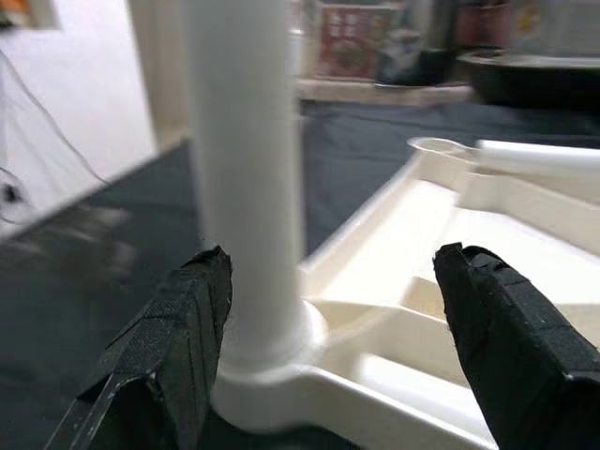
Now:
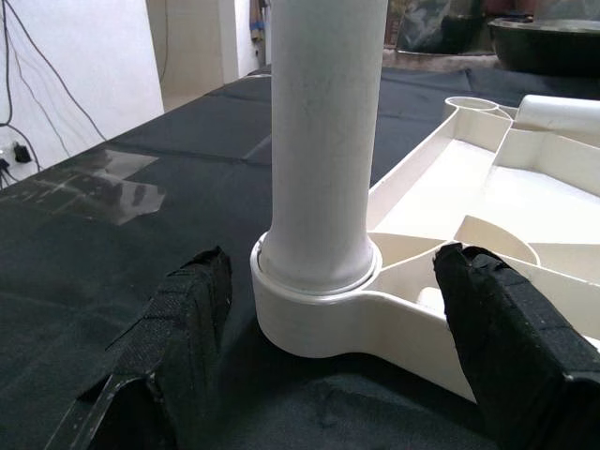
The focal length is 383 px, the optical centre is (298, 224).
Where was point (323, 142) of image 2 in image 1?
[244, 240]
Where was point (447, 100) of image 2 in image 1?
[411, 142]
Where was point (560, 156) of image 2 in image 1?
[519, 198]
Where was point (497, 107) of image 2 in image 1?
[460, 148]
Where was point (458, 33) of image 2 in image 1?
[433, 66]
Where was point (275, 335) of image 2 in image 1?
[221, 410]
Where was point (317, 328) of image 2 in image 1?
[258, 405]
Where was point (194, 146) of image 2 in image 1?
[167, 198]
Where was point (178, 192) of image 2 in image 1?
[146, 250]
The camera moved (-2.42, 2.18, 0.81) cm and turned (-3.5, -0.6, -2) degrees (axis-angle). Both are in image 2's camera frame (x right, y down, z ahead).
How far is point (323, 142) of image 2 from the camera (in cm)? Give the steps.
Same point in image 1: (244, 240)
Lens distortion: small
Without the rotation = (244, 240) rotated by (3.5, 0.6, 2) degrees = (248, 215)
Shift in x = 248 − 323 = -75 px
Pixels from centre = 248 − 298 = -50 px
Depth = (focal length × move right − pixels from centre × move ahead) / shift = (383 × (-2.42) − (-50) × 0.81) / (-75) = (-926.86 − (-40.5)) / (-75) = -886.36 / (-75) = 11.8 cm
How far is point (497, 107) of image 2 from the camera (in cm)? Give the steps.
Same point in image 1: (460, 148)
Lens distortion: small
Without the rotation = (460, 148) rotated by (3.5, 0.6, 2) degrees = (470, 129)
Shift in x = 470 − 497 = -27 px
Pixels from centre = 470 − 298 = 172 px
Depth = (focal length × move right − pixels from centre × move ahead) / shift = (383 × (-2.42) − 172 × 0.81) / (-27) = (-926.86 − 139.32) / (-27) = -1066.18 / (-27) = 39.5 cm
